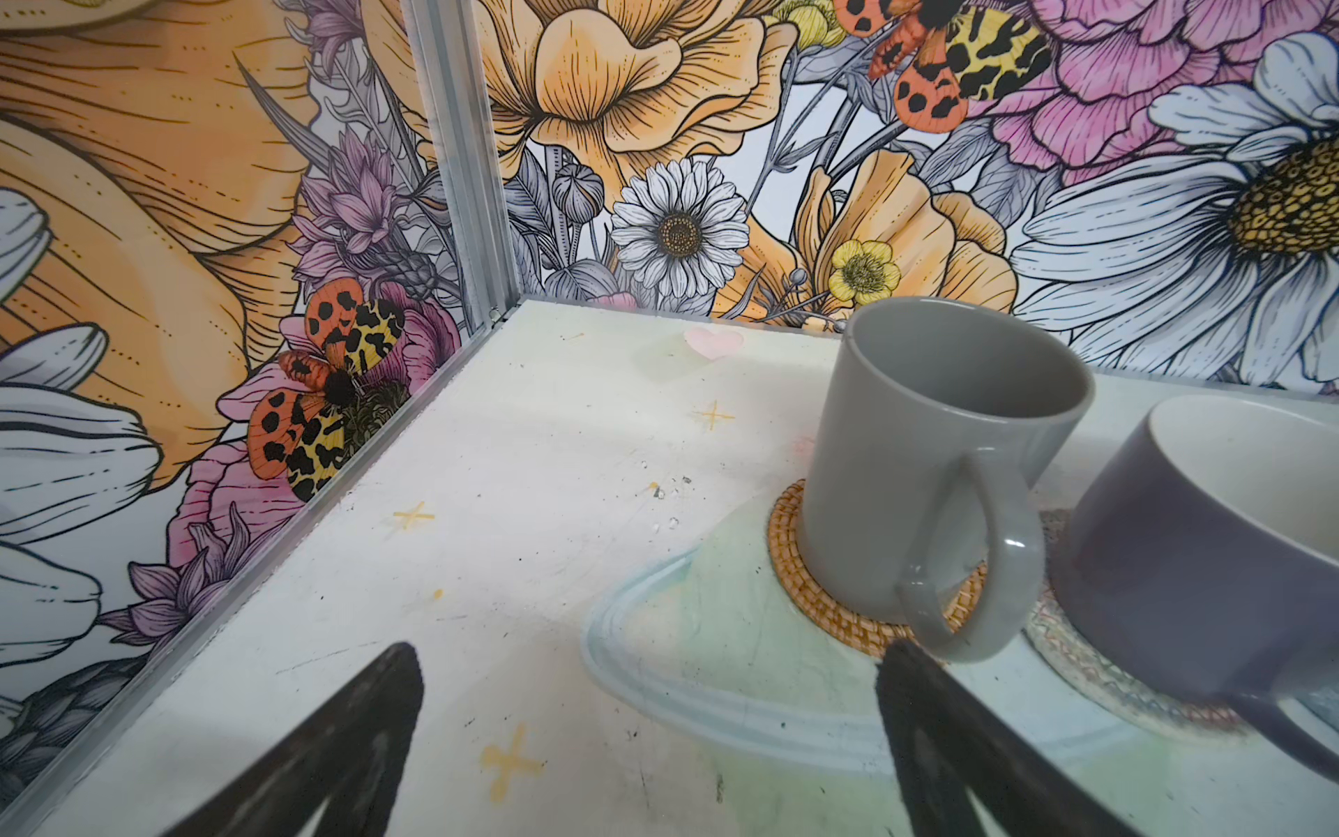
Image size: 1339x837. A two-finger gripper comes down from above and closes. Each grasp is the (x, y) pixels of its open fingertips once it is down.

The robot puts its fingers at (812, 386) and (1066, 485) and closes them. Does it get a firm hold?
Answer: Yes

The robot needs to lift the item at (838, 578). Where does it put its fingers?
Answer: [[812, 386], [1065, 488]]

